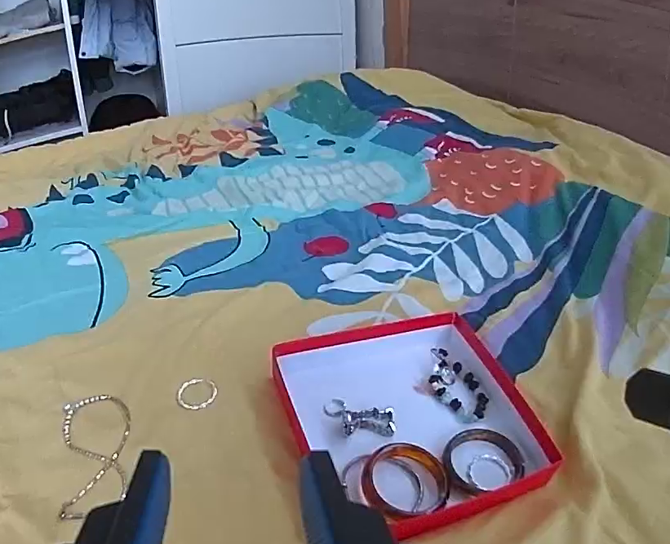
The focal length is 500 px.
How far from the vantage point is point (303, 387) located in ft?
1.535

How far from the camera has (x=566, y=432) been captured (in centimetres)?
41.7

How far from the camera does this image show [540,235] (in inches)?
27.42

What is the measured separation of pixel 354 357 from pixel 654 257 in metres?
0.426

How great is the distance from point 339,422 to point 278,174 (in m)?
0.582

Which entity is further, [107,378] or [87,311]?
[87,311]

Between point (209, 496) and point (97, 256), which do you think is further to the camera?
point (97, 256)

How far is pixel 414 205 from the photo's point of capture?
815 mm

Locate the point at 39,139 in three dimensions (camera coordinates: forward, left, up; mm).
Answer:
(1439, 965, 480)

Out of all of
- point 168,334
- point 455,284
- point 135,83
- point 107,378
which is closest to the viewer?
point 107,378

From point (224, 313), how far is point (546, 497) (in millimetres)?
386

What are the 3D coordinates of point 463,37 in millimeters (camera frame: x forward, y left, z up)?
(1310, -393, 676)

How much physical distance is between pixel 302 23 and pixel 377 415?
1596 millimetres

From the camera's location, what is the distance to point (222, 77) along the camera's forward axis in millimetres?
1602

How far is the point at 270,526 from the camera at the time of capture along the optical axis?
0.336 meters

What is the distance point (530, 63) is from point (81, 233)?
1102 millimetres

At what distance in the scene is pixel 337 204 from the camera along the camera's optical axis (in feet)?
2.641

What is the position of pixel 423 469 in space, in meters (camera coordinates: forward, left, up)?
(0.396, -0.079, -0.162)

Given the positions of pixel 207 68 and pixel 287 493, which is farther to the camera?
pixel 207 68

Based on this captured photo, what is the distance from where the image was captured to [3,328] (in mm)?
513

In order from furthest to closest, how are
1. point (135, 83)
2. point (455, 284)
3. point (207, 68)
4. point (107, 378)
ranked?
1. point (135, 83)
2. point (207, 68)
3. point (455, 284)
4. point (107, 378)

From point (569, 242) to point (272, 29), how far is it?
1348mm

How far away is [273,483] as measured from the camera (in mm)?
371
